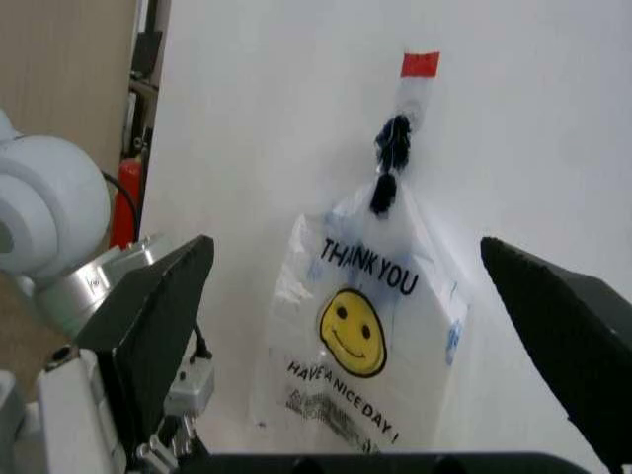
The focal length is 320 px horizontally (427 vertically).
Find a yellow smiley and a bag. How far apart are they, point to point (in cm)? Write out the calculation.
Yellow smiley: at (352, 333), depth ≈ 45.7 cm
Bag: at (367, 311), depth ≈ 44.3 cm
Difference across the image ≈ 3.3 cm
Depth difference = 45.7 − 44.3 = 1.4 cm
Straight-line distance = √(difference across the image² + depth difference²) = √(3.3² + 1.4²) = 3.6 cm
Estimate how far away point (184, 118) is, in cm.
82.8
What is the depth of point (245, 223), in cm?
65.4
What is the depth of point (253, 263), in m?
0.63
